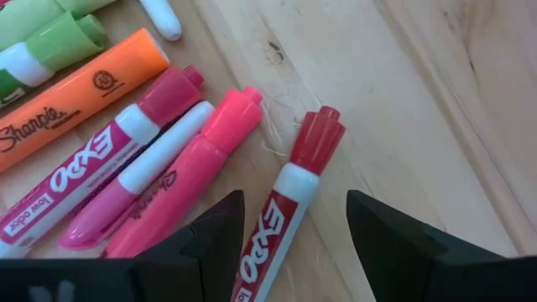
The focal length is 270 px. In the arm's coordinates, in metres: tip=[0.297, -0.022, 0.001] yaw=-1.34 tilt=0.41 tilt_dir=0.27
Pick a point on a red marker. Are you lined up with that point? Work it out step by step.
Red marker: at (289, 205)
Where the gripper would land: (295, 197)
Error right in the image ≈ -0.002 m
Error up in the image ≈ -0.003 m
Image right, in the arm's axes = (cos(yaw), sin(yaw)) = (cos(-1.34), sin(-1.34)) = (0.229, -0.973)
Image up, in the arm's axes = (-sin(yaw), cos(yaw)) = (0.973, 0.229)
Move = error right × image right + error up × image up = -0.002 × (0.229, -0.973) + (-0.003) × (0.973, 0.229) = (-0.003, 0.001) m
Goal = tip + move = (0.297, -0.022) + (-0.003, 0.001) = (0.294, -0.021) m
Distance to move = √((-0.003)² + 0.001²) = 0.003 m
Lined up (within 0.02 m)? 0.003 < 0.02, so yes
